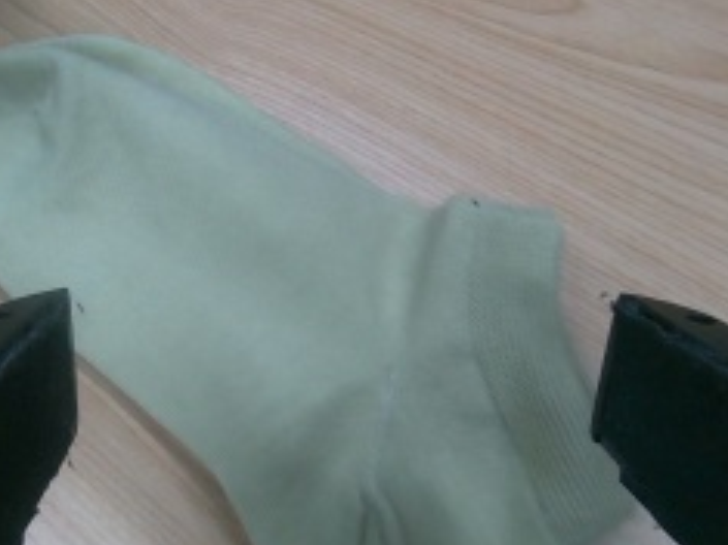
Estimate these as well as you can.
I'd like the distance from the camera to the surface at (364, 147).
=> 18.6 cm
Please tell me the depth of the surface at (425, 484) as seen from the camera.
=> 13.9 cm
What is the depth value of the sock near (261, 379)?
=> 15.1 cm
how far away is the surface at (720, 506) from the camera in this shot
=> 7.7 cm
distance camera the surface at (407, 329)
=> 15.2 cm
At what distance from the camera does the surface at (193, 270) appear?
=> 16.3 cm
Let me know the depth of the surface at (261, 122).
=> 18.8 cm
